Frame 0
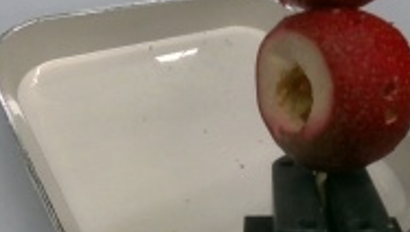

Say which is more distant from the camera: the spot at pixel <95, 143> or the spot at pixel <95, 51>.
The spot at pixel <95, 51>.

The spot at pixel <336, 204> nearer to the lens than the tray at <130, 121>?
Yes.

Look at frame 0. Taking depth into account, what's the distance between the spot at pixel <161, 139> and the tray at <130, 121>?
Around 1.5 centimeters.

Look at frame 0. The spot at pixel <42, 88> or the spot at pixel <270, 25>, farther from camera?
The spot at pixel <270, 25>.

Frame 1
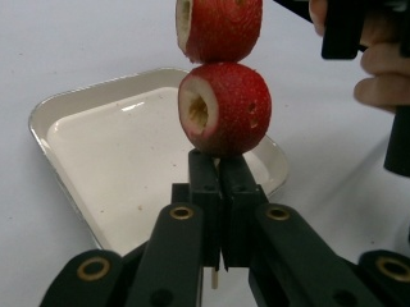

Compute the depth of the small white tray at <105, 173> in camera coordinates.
Around 18.5 centimeters.

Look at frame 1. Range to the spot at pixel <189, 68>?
Around 30.0 centimeters.

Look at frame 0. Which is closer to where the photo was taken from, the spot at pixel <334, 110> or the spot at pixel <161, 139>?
The spot at pixel <334, 110>.

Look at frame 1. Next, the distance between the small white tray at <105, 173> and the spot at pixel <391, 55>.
Around 17.3 centimeters.

